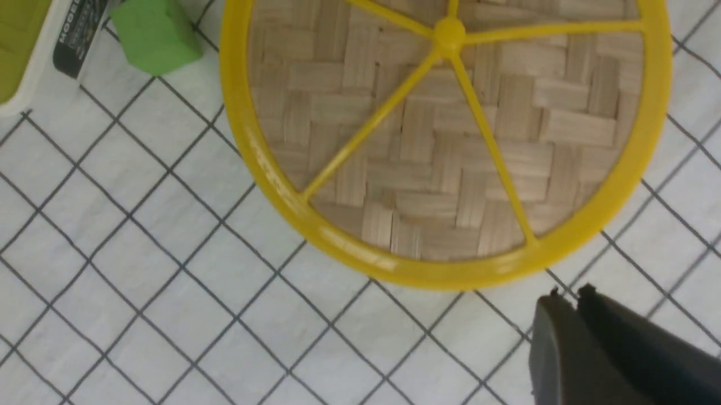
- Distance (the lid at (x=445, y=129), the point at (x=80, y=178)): 0.246 metres.
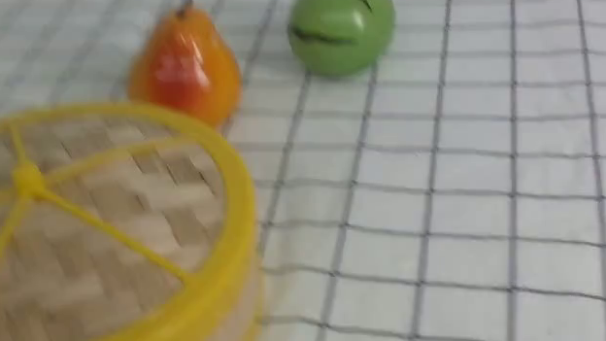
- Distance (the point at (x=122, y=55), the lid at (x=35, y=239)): 0.335 metres.
